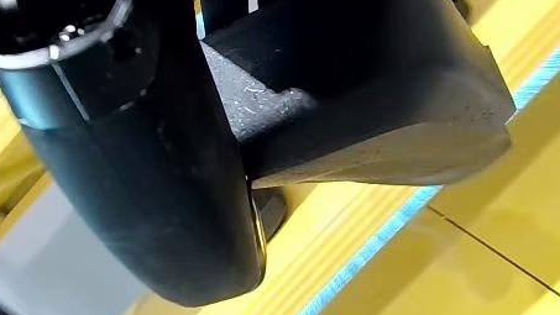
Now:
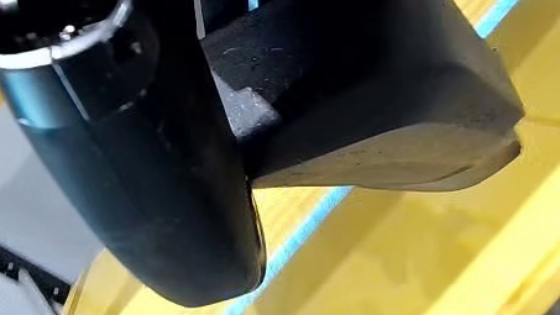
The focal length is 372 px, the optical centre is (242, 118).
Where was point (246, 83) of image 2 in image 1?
moved
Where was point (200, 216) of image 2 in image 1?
on the gripper
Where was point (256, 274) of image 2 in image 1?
on the gripper
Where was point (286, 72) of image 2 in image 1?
moved
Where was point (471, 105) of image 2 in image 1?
on the gripper
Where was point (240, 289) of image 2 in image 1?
on the gripper
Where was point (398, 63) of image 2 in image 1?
on the gripper
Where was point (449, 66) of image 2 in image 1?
on the gripper
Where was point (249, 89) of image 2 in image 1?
moved
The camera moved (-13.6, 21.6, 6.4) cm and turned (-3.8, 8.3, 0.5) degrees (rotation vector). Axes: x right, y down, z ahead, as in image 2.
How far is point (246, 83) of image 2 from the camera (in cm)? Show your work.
Match in image 1: it moved, so can't triangulate
Depth by eye: about 8.3 cm
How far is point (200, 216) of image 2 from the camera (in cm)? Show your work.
Match in image 1: it moves with the camera, so can't triangulate
Depth by eye: about 6.7 cm
